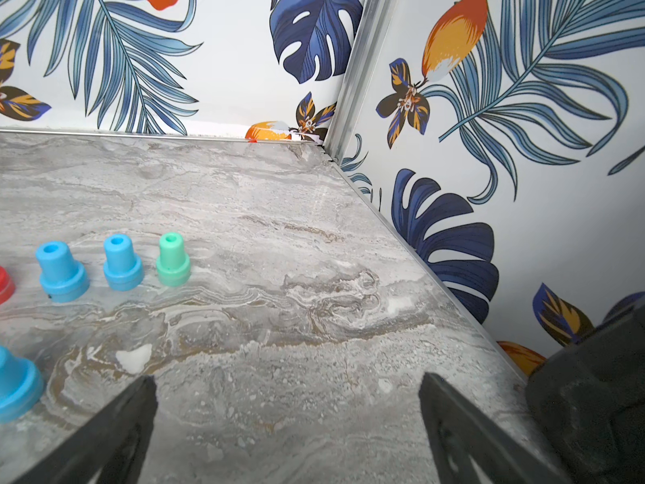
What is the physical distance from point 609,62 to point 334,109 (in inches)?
14.65

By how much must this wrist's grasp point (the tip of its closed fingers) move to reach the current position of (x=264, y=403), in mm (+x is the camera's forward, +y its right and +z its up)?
(80, -28, -49)

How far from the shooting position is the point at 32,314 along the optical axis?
0.532 ft

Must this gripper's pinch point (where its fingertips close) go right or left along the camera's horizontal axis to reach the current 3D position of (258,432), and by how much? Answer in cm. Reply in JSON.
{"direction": "left", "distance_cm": 2.8}

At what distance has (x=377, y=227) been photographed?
36.7 centimetres

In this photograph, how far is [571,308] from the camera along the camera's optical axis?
0.950 ft

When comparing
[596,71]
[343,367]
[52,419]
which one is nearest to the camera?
[52,419]

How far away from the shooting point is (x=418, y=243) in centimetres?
43.2

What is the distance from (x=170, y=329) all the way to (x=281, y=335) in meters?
0.083

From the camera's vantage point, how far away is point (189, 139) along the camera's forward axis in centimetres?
38.9

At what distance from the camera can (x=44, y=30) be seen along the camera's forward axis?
0.289 metres

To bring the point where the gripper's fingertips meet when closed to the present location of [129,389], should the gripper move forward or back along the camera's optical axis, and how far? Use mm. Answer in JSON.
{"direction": "back", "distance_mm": 17}

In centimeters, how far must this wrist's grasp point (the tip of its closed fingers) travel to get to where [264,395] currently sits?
9.9

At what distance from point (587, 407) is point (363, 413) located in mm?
135

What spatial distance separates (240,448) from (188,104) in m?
0.440

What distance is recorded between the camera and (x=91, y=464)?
6.1 cm

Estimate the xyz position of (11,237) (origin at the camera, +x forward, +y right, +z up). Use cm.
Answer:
(19.3, -25.4, 0.3)

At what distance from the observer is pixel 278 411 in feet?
0.575

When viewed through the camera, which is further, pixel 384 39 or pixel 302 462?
pixel 384 39

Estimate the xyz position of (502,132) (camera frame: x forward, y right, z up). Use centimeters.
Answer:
(31.9, 19.4, 11.2)

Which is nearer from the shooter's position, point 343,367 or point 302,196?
point 343,367

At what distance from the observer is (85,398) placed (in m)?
0.144

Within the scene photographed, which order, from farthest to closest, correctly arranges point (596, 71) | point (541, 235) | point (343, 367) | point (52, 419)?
1. point (541, 235)
2. point (596, 71)
3. point (343, 367)
4. point (52, 419)

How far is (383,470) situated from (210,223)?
0.782ft

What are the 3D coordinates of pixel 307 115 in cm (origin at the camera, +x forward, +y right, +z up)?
(51.6, -3.1, 22.7)

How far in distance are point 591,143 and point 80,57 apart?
1.882ft

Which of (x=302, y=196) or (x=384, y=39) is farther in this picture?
(x=384, y=39)
